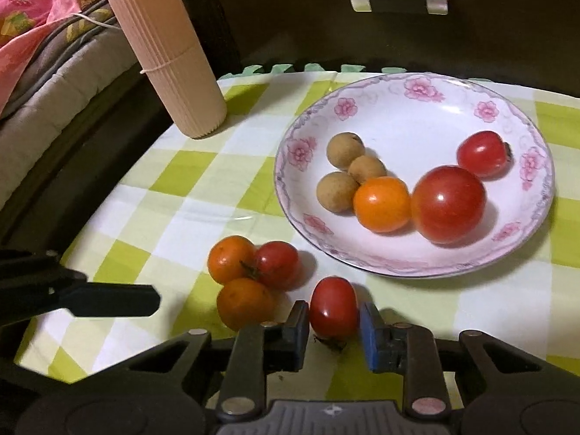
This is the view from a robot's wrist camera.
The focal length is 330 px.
The red tomato @ column 449, row 198 appears at a camera distance of 15.5 centimetres.
The width of the orange @ column 381, row 200 is 3.2 centimetres.
In this photo, of the white floral plate and the orange @ column 381, row 200, the one closer to the camera is the orange.
